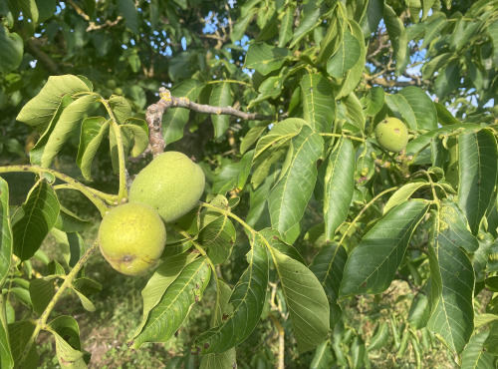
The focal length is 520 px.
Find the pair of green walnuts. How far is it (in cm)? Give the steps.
Location: (149, 212)
Opposite edges: (112, 265), (188, 158)
Span in the image = √((188 − 112)² + (265 − 158)²) = 131 px
Real span ≈ 8.2 cm
Distance = focal length × real span / span in the image = 520 × 8.2 / 131 = 32.5 cm
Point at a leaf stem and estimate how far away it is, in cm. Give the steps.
Location: (120, 152)
Opposite edges: (105, 99), (125, 196)
Span in the image = √((125 − 105)² + (196 − 99)²) = 99 px
Real span ≈ 6.6 cm
Distance = focal length × real span / span in the image = 520 × 6.6 / 99 = 34.7 cm
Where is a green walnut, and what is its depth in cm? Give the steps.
Location: (169, 185)
Opposite edges: (128, 197), (203, 175)
Span in the image = √((203 − 128)² + (197 − 175)²) = 78 px
Real span ≈ 5.2 cm
Distance = focal length × real span / span in the image = 520 × 5.2 / 78 = 34.7 cm
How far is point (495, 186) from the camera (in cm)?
36.8
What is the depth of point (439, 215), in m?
0.36
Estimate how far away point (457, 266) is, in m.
0.34
